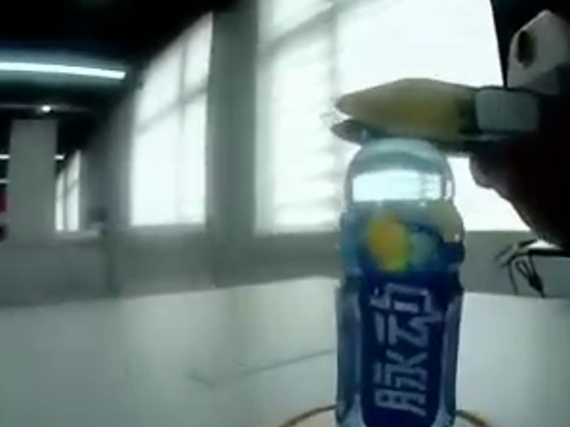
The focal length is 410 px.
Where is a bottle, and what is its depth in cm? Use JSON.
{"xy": [403, 225], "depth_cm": 18.8}
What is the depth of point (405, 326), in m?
0.193
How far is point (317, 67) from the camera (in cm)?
198.2
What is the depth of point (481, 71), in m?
1.356
